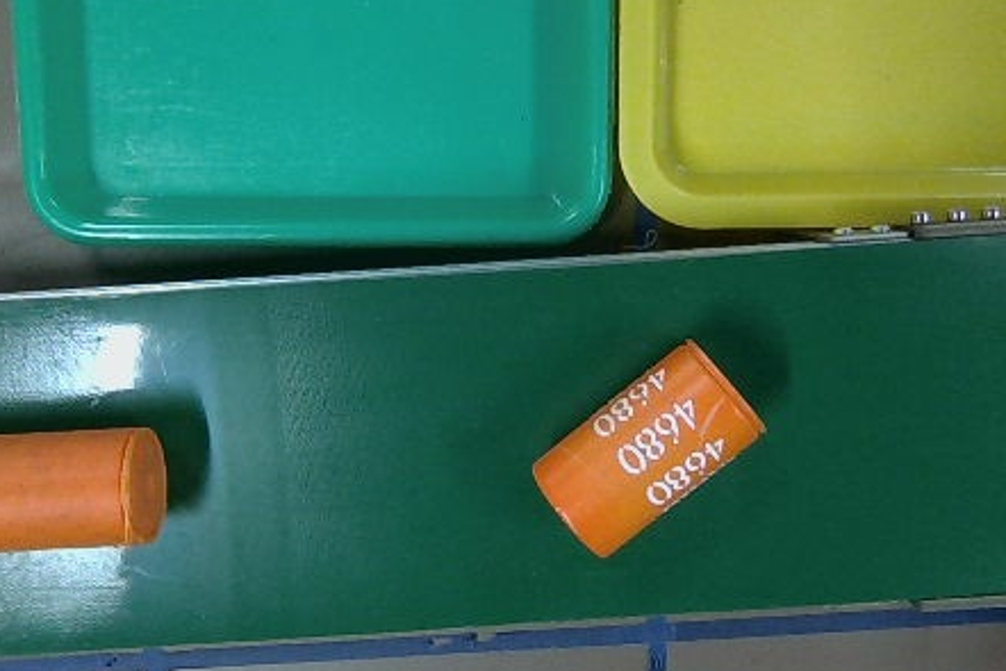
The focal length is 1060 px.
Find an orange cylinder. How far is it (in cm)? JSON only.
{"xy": [656, 442], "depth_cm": 39.9}
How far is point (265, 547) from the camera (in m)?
0.435
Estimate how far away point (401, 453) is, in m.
0.428
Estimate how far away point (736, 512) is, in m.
0.431
